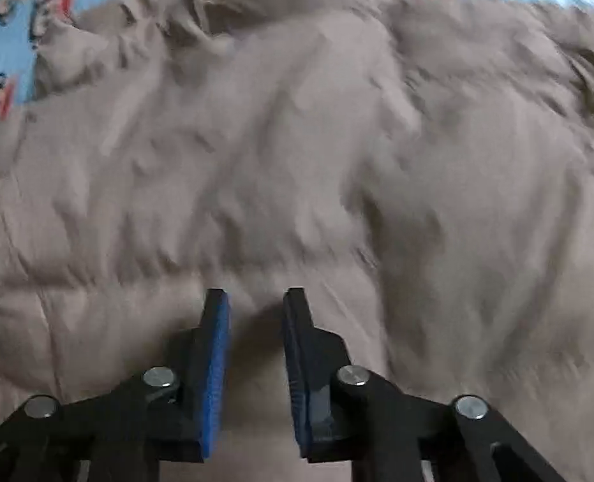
How far is the surface at x=369, y=406 from me, looking through this camera? (in mm) Leave out the unit.
=> 74
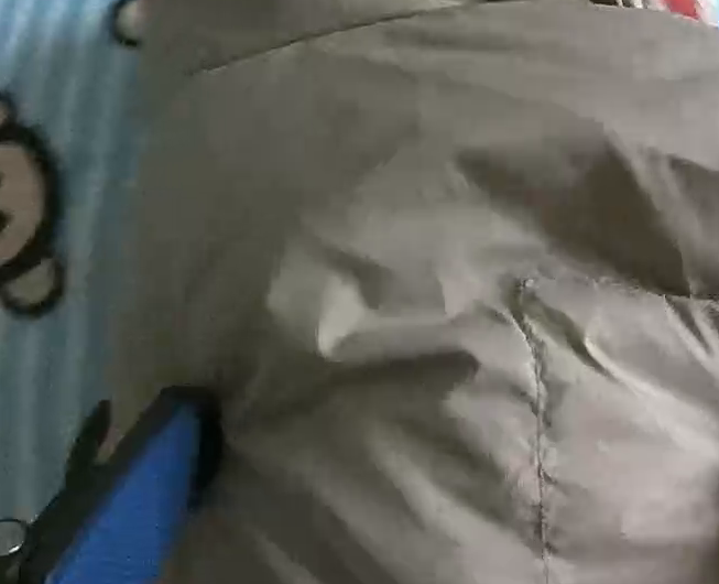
How far is the surface at x=74, y=191 from me, looking through this camera? (in mm) Leave out the unit.
=> 206
